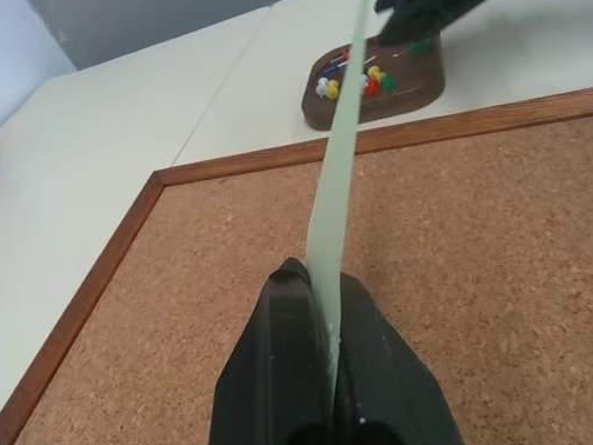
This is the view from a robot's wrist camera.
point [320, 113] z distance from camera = 30 cm
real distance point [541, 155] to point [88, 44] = 83 cm
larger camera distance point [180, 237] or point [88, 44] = point [88, 44]
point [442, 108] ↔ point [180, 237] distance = 16 cm
